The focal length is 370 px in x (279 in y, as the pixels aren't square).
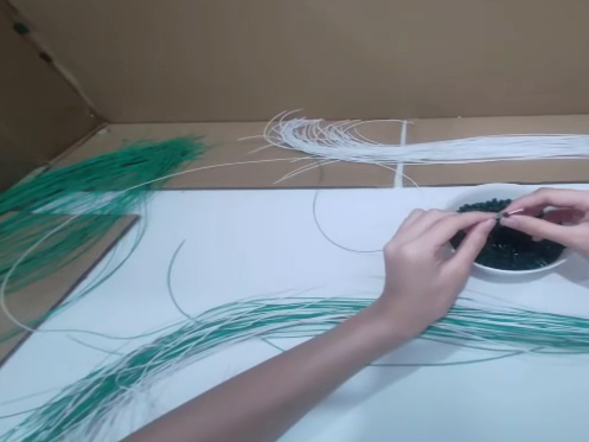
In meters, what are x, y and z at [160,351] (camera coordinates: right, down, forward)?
(-0.085, 0.117, 0.342)

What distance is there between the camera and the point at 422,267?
244 mm

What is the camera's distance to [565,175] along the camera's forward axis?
1.149ft

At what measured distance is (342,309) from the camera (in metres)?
0.32

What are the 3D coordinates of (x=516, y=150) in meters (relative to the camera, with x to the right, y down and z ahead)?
(0.253, -0.104, 0.382)

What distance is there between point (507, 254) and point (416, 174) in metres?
0.17

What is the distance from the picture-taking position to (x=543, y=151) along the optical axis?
37.0cm

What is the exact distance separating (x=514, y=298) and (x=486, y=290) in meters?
0.02

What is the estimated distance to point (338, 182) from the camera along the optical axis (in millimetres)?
435

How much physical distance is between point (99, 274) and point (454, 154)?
0.38 m

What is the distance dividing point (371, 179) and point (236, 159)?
17.7 cm

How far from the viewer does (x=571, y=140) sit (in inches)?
14.31

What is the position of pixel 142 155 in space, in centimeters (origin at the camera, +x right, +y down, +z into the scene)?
(-18.2, -11.3, 54.6)

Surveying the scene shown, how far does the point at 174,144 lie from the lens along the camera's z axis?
56.1 cm

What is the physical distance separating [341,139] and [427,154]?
0.395 ft

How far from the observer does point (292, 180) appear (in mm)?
453

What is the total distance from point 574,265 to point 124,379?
35.0 centimetres

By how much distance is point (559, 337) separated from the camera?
24.9 cm
